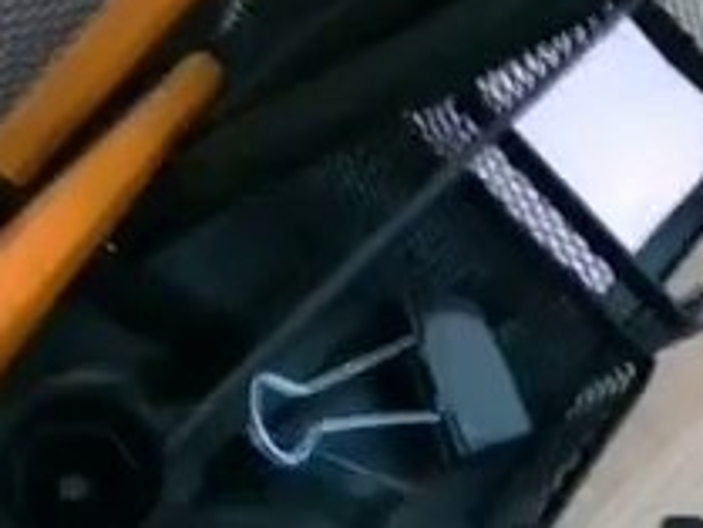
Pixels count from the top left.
Range to the point at x=428, y=448?
Roughly 20.3 cm
Range to the point at x=364, y=479?
Roughly 19.7 cm
Range to the point at x=533, y=270?
Roughly 20.6 cm
Range to the point at x=277, y=442?
Roughly 19.2 cm
Range to the point at x=654, y=388?
Roughly 24.1 cm
Range to the point at x=650, y=42?
Roughly 26.9 cm
Need depth of the point at x=560, y=385 from the camera.
Roughly 20.8 cm
